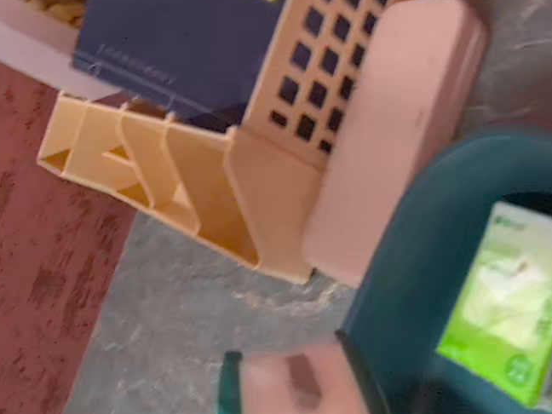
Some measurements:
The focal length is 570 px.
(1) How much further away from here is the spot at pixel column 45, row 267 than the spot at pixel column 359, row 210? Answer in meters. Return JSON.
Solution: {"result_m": 0.314}
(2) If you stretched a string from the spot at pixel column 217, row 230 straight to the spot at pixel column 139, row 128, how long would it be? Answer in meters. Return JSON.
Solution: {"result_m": 0.102}
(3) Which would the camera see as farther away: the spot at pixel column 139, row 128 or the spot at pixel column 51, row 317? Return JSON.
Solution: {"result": "spot at pixel column 51, row 317"}
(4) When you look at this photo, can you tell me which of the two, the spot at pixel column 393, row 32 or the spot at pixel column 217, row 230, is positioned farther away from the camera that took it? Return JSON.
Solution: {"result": "spot at pixel column 217, row 230"}
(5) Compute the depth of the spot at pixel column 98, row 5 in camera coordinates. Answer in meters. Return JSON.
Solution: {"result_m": 0.381}
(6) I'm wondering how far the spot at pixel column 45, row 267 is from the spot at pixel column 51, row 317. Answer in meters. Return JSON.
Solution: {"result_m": 0.054}
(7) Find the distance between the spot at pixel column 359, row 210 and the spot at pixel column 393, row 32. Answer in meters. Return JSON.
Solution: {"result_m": 0.105}
